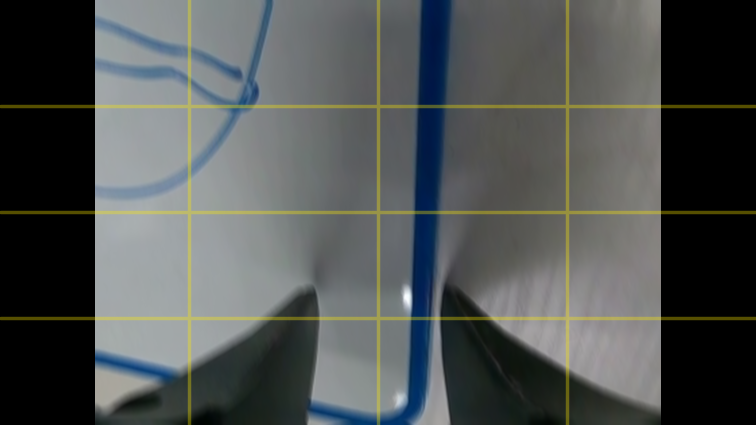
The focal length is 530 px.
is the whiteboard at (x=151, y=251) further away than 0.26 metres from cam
no
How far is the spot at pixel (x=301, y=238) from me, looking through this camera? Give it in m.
It's 0.151 metres away.
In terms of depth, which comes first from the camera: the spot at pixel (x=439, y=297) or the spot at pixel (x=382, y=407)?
The spot at pixel (x=439, y=297), I think.
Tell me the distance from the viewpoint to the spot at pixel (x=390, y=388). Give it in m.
Looks like 0.173 metres.
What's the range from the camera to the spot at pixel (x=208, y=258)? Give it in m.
The depth is 0.165 metres.
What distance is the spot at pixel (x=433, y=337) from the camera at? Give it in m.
0.157 metres.
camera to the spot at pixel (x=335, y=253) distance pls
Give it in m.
Looks like 0.150 metres.
